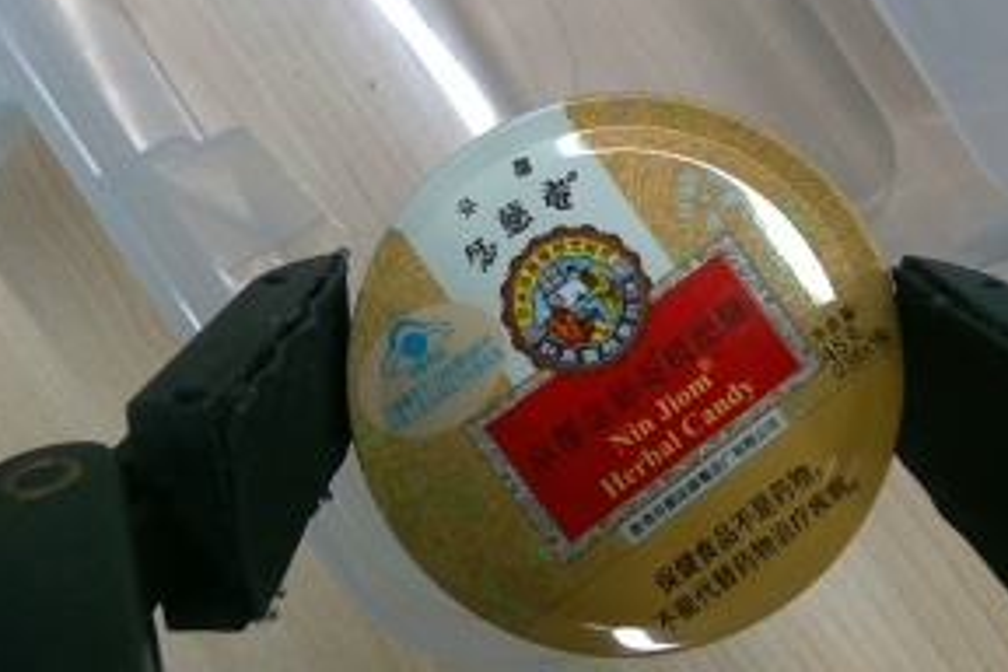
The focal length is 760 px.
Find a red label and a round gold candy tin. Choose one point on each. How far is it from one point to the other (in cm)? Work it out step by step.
Red label: at (600, 428), depth: about 8.4 cm
Round gold candy tin: at (628, 362), depth: about 8.4 cm
Gap across the image: about 0.8 cm
Depth gap = 8.4 - 8.4 = 0.0 cm
Distance = sqrt(gap across the image^2 + depth gap^2) = sqrt(0.8^2 + 0.0^2) = 0.8 cm
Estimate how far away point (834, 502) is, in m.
0.086
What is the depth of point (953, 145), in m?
0.242
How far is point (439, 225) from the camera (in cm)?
8.4
